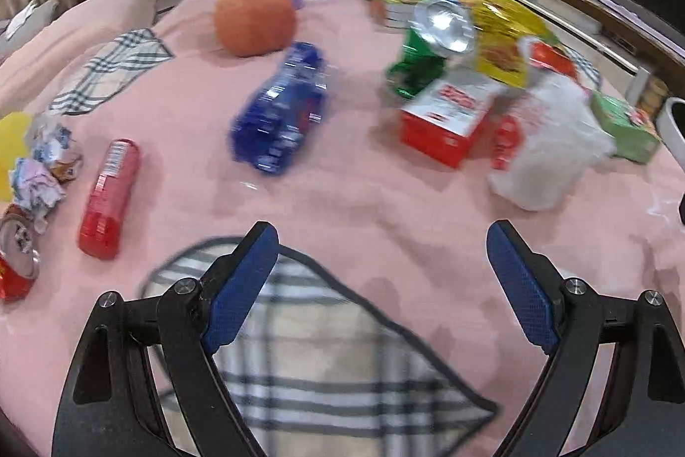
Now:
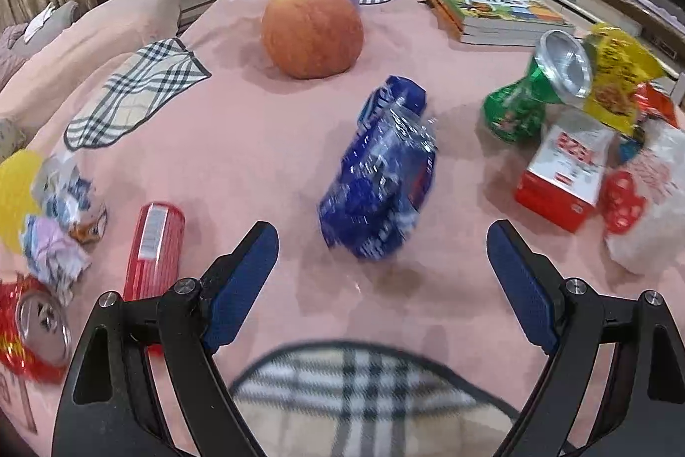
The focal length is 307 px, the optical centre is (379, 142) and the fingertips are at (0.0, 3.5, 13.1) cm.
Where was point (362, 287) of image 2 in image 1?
[261, 197]
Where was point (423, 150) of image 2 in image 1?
[310, 89]
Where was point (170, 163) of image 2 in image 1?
[134, 121]
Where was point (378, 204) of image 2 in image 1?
[269, 126]
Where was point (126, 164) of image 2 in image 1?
[100, 124]
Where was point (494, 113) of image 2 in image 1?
[389, 73]
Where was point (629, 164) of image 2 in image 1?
[513, 109]
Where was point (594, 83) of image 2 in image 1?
[481, 43]
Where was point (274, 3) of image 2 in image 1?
out of view
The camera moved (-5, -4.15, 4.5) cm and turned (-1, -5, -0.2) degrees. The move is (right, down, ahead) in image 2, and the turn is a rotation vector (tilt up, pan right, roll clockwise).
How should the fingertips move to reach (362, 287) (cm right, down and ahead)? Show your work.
In image 1: (261, 197)
Lens distortion: too large to triangulate
Depth ≈ 14.1 cm
Right of the camera ≈ -0.9 cm
Down from the camera ≈ 7.2 cm
From the fingertips = (right, down, depth) − fingertips = (-0.9, 7.2, 14.1) − (0.0, 3.5, 13.1) = (-0.9, 3.7, 1.0) cm
Between the fingers? no
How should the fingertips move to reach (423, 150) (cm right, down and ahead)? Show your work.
In image 1: (310, 89)
Lens distortion: small
Without the rotation = (310, 89) rotated by (1, 5, 0.2) degrees = (338, 84)
Disparity in x = 338 − 423 = -85 px
Pixels from centre = 338 − 379 = -41 px
Depth = (focal length × move right − pixels from centre × move ahead) ÷ disparity = (307 × (-5) − (-41) × 4.5) ÷ (-85) = (-1535 − (-184.5)) ÷ (-85) = -1350.5 ÷ (-85) = 15.9 cm
Right of the camera = (x − centre x) × depth ÷ focal length = (423 − 379) × 15.9 ÷ 307 = 2.3 cm
Down from the camera = (y − centre y) × depth ÷ focal length = (150 − 142) × 15.9 ÷ 307 = 0.4 cm
From the fingertips = (right, down, depth) − fingertips = (2.3, 0.4, 15.9) − (0.0, 3.5, 13.1) = (2.3, -3.1, 2.8) cm
Between the fingers? no
